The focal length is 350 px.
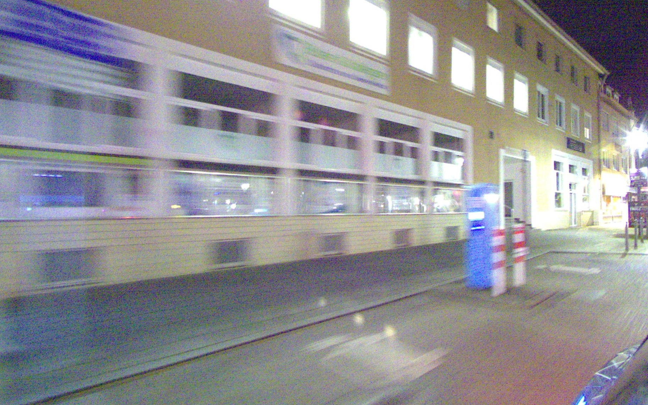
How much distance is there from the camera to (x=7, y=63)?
2.89 meters

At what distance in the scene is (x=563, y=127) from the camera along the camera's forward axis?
20467 mm

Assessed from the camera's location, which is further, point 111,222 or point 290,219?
point 290,219

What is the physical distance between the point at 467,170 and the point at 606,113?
20.9 meters

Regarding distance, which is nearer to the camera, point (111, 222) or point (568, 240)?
point (111, 222)

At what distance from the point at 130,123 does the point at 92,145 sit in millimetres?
767

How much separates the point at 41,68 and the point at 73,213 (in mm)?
3875

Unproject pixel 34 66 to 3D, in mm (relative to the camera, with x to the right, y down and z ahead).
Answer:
(-2506, -1128, 3031)

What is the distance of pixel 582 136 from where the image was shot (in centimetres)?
2262

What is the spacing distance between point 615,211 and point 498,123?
20.7m

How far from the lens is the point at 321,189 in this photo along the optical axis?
31.3 feet

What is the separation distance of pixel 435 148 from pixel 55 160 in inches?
438

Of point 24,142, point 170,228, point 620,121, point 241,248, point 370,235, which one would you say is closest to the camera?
point 24,142

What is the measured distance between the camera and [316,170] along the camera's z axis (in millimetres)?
9177

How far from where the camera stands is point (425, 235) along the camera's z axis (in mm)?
12145

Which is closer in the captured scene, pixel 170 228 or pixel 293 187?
pixel 170 228

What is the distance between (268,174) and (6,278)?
493 centimetres

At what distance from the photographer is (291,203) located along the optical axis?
8783mm

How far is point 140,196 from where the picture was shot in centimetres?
683

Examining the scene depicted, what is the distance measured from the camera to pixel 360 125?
1068 centimetres

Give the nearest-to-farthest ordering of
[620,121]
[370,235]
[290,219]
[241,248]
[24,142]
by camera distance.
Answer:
1. [24,142]
2. [241,248]
3. [290,219]
4. [370,235]
5. [620,121]

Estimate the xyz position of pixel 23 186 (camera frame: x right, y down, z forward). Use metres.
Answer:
(-4.92, -0.26, 5.77)

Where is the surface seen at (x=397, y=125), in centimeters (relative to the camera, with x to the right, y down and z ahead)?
(266, -267, 1264)
